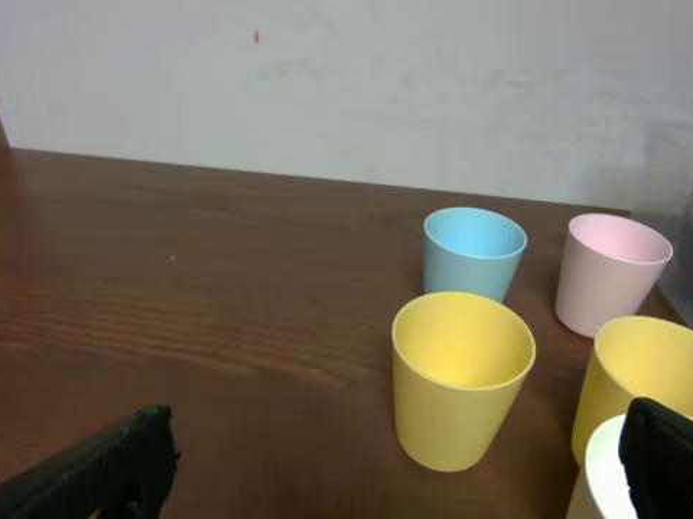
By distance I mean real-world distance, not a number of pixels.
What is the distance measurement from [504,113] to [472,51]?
78mm

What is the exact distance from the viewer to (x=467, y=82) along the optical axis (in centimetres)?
51.4

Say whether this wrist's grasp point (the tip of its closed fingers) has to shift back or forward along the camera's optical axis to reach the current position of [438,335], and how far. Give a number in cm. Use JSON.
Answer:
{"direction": "forward", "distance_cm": 18.7}

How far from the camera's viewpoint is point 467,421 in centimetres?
23.1

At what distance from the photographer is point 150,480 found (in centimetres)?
8.9

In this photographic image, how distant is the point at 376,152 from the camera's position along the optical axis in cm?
57.8

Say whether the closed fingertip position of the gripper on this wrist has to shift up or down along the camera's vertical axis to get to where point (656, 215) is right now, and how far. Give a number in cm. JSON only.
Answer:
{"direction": "up", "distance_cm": 7.6}

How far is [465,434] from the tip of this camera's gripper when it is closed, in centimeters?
16.5

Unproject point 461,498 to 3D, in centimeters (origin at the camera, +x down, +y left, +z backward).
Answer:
(13.2, -6.4, -25.3)

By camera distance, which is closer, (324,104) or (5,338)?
(5,338)

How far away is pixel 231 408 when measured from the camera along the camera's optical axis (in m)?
0.304

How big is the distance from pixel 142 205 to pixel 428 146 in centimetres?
33.3

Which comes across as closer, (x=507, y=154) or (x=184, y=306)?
(x=184, y=306)

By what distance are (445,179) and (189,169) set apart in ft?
1.075

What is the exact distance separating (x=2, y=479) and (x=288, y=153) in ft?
1.422

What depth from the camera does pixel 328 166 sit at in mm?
599

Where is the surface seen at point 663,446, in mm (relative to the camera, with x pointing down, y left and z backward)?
(28, -48, -66)

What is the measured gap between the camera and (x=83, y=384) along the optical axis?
1.042 feet

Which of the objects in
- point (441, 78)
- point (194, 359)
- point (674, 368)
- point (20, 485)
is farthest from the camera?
point (441, 78)

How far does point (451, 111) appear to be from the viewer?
53.5 cm

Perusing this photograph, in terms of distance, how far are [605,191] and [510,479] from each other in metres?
0.425

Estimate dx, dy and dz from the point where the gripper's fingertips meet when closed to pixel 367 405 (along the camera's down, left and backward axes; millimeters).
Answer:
(62, -7, -212)

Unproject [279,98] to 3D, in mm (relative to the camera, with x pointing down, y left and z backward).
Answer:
(-190, 78, -563)

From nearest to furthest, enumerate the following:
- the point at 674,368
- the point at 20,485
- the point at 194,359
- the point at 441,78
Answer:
1. the point at 20,485
2. the point at 674,368
3. the point at 194,359
4. the point at 441,78

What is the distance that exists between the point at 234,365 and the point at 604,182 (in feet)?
1.569

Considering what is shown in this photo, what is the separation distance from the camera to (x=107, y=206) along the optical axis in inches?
20.79

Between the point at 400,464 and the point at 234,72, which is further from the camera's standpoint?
the point at 234,72
